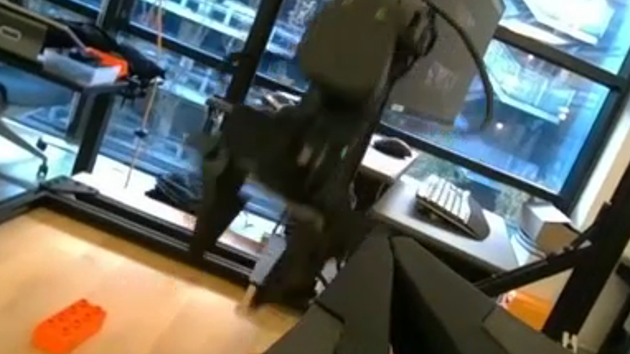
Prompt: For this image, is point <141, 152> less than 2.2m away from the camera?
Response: No.

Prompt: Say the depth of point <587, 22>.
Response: 3.22m.

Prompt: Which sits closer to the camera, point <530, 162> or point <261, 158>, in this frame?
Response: Point <261, 158>.

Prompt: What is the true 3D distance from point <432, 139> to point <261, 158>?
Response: 3.14m.

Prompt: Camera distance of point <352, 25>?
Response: 0.38m.

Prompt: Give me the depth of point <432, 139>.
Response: 3.42m.

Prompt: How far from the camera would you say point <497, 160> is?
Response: 3.45m.

